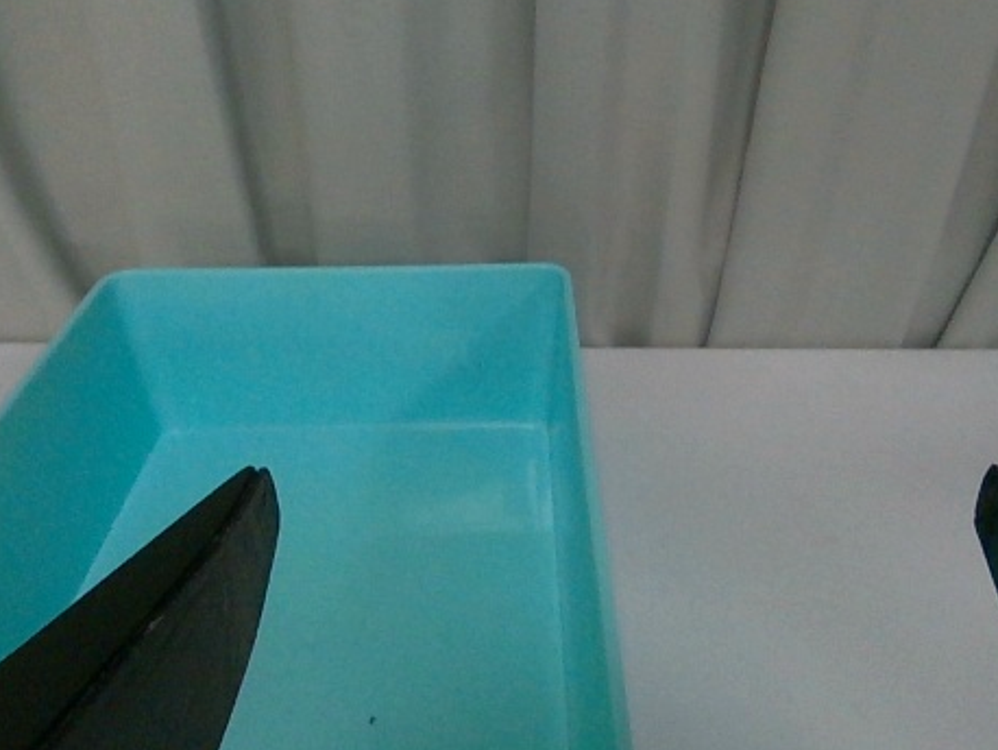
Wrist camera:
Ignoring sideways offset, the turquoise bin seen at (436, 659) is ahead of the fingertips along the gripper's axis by 6.4in.
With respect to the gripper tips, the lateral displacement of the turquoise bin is 2.0in to the left.
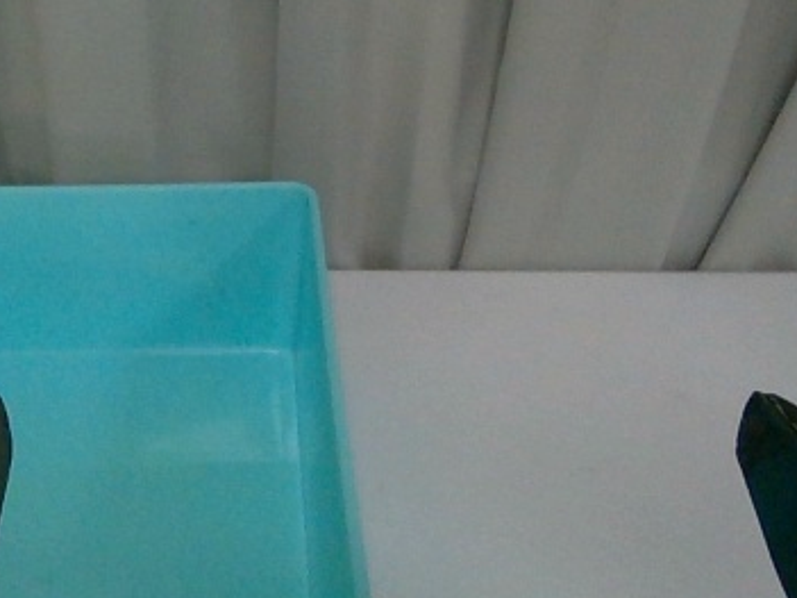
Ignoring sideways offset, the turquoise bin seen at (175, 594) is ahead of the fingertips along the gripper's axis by 6.4in.
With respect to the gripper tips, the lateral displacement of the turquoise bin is 2.0in to the left.
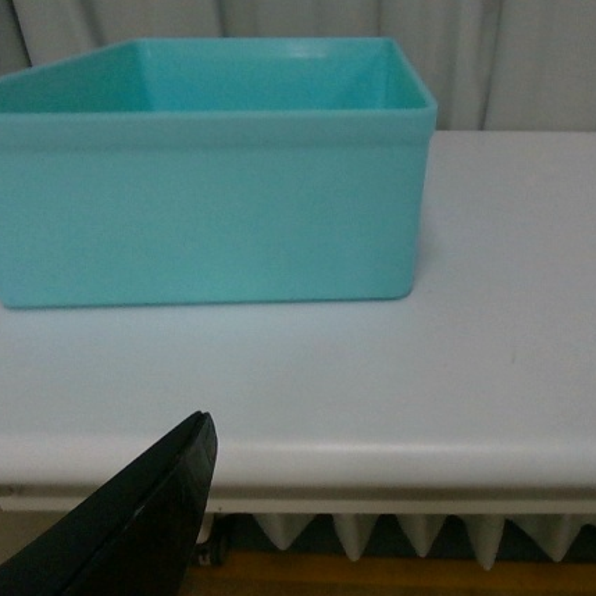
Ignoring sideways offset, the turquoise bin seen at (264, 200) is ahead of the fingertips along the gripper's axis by 7.9in.
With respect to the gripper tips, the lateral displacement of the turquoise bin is 2.7in to the left.
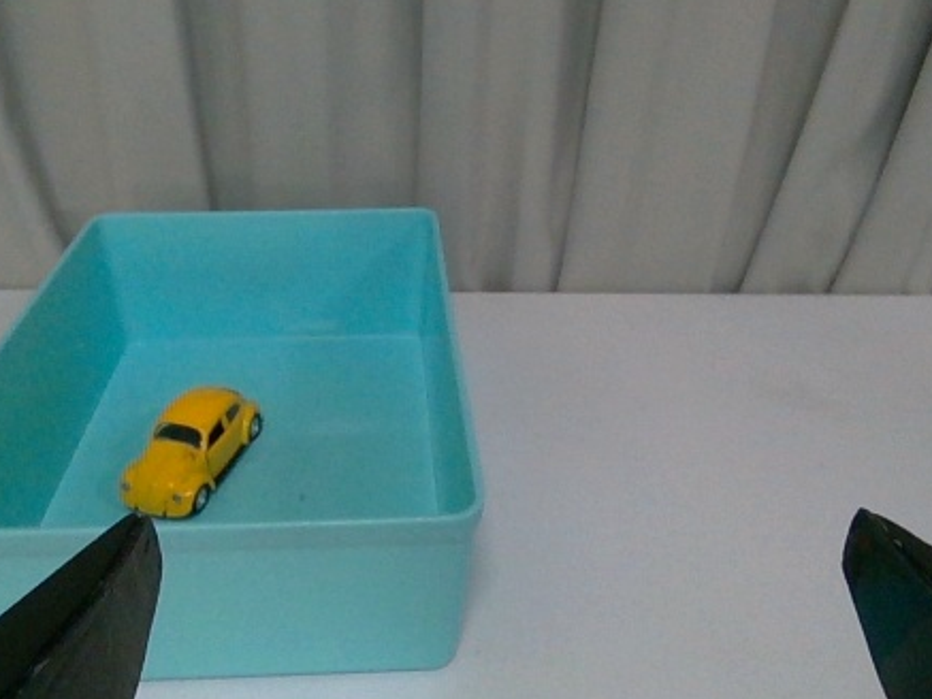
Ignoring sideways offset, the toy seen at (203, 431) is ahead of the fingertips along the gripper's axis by 11.9in.
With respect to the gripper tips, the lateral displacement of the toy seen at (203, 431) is 4.8in to the left.
